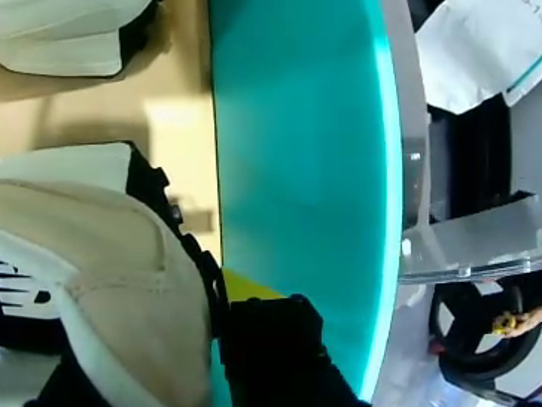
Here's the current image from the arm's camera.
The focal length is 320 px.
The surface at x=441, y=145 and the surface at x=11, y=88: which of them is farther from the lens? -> the surface at x=441, y=145
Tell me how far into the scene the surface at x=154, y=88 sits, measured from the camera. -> 6.8 inches
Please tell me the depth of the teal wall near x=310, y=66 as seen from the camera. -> 4.5 inches
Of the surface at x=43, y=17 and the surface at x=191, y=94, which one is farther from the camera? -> the surface at x=191, y=94
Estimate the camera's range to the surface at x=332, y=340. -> 4.8 inches
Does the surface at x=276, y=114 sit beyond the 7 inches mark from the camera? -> no
